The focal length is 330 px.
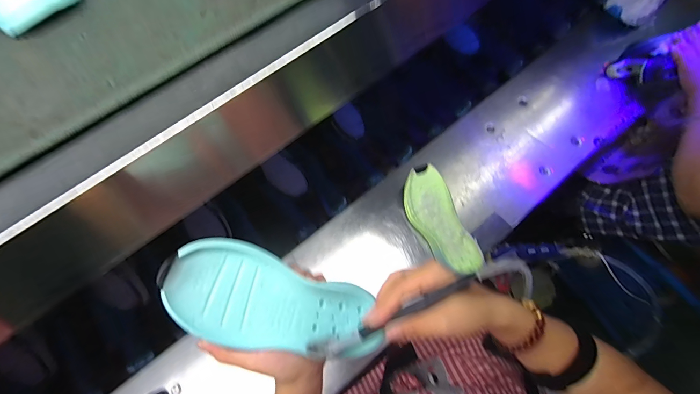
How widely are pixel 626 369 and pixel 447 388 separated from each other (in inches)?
9.31

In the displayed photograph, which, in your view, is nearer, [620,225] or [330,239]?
[330,239]

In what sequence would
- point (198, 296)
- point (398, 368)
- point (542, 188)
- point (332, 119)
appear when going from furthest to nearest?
point (332, 119) → point (542, 188) → point (398, 368) → point (198, 296)

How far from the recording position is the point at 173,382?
0.574 metres

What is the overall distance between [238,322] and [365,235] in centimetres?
36.4

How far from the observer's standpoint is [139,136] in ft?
0.822

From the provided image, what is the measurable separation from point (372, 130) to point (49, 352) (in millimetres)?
773

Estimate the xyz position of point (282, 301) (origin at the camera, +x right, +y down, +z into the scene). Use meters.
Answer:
(-0.065, 0.101, 0.324)

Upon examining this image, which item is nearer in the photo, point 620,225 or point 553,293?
point 553,293

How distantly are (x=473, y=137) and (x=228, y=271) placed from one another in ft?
1.999

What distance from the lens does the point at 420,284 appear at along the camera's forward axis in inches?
11.93

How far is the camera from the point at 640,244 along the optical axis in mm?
796

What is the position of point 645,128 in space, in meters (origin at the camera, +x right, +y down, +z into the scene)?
(0.773, -0.178, 0.866)

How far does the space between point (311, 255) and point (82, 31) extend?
1.471 ft

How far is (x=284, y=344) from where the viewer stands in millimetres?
318

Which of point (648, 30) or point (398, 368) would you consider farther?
point (648, 30)

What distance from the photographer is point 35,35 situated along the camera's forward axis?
0.303 metres

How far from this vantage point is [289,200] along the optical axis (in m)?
0.721

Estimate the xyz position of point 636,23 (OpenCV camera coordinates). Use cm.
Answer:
(68.9, -41.7, 80.0)

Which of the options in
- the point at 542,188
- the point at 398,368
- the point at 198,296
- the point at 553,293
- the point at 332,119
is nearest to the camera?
the point at 198,296

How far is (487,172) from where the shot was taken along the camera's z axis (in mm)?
690

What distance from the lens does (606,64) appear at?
2.562 ft

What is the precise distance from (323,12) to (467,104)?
612 millimetres
